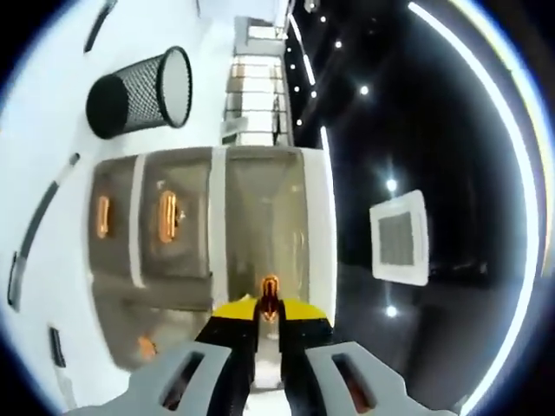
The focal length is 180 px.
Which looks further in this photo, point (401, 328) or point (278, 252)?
point (401, 328)

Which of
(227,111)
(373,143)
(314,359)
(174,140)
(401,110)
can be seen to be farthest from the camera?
(227,111)

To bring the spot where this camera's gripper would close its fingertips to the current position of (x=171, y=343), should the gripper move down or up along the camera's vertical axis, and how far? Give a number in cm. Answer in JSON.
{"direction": "down", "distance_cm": 5.0}

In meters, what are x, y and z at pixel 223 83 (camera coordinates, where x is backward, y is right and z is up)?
(-0.881, -0.296, 0.798)

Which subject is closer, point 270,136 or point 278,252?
point 278,252

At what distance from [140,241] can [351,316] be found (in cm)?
361.6

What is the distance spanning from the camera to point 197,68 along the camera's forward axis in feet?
1.287

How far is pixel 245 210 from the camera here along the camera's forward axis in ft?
0.419

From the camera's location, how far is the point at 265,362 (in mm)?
114

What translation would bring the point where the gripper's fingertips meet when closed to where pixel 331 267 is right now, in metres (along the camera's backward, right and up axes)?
(-0.002, 0.034, 0.016)

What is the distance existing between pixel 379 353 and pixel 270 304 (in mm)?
3201

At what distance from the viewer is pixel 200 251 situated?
119 mm

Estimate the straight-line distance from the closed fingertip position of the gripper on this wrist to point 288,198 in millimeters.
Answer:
67

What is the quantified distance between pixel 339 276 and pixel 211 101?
139.53 inches

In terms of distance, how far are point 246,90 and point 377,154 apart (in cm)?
427.9

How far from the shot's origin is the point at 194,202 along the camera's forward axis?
0.404 ft

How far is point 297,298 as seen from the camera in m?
0.124

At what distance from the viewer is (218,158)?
0.428ft

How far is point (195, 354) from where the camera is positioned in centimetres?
4.8

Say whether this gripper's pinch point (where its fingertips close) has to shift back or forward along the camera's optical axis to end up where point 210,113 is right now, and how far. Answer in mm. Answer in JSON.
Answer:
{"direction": "forward", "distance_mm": 541}

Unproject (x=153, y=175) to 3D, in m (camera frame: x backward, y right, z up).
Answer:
(-0.121, -0.094, 0.031)

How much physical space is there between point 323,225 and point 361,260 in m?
3.009

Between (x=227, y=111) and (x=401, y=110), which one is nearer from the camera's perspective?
(x=401, y=110)

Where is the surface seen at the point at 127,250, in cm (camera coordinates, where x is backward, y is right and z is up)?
(-11.1, -11.5, -2.8)

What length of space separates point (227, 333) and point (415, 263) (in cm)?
201.8

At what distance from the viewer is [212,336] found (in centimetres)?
6.2

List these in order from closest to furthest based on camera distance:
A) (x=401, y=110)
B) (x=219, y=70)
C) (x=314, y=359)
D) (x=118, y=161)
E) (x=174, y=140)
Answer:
(x=314, y=359) → (x=118, y=161) → (x=174, y=140) → (x=219, y=70) → (x=401, y=110)
